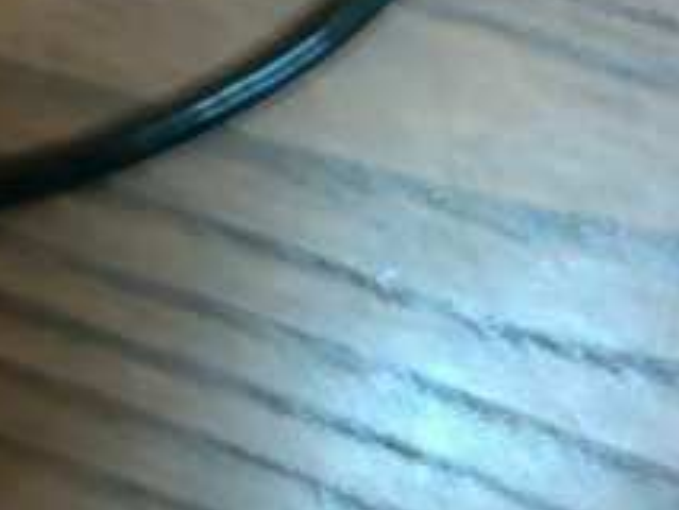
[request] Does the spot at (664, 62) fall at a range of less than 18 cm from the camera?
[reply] Yes.
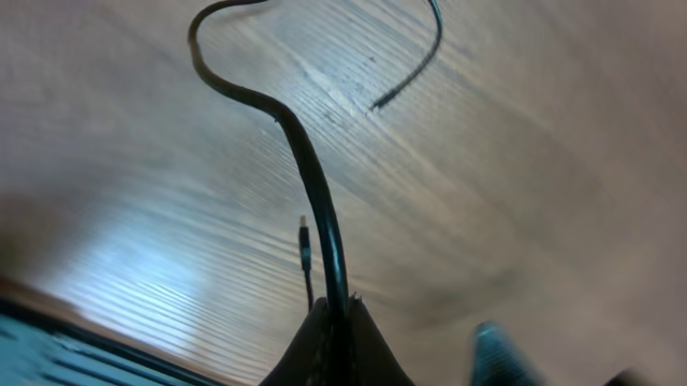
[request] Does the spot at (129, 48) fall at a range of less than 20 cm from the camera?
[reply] No.
